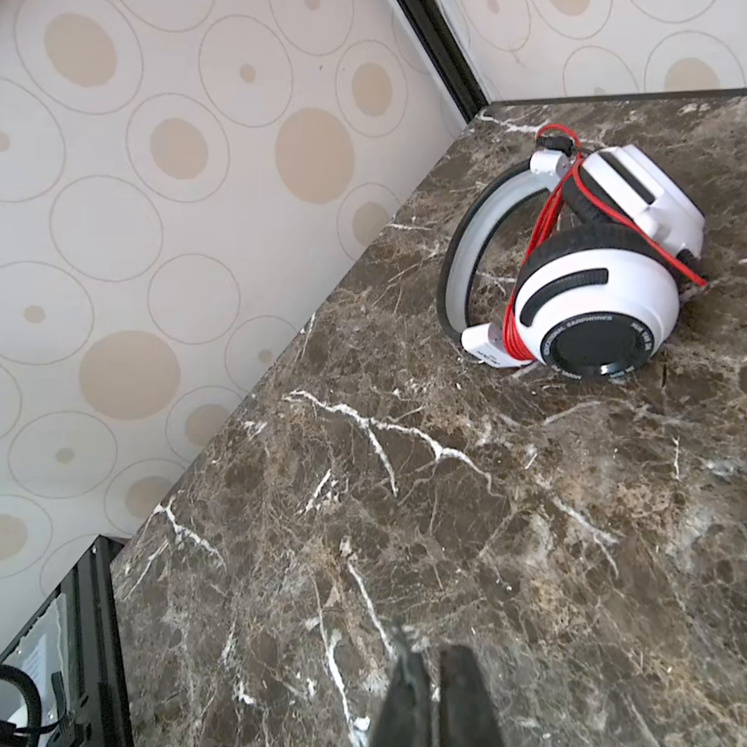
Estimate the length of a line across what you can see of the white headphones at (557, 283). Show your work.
Real size ≈ 16.6 cm
Edges: (486, 362), (661, 170)
Size in pixels = √((661 - 486)² + (362 - 170)²) = 260 px
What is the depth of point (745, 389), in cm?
30.6
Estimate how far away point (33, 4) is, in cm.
48.3
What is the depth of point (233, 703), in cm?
39.6
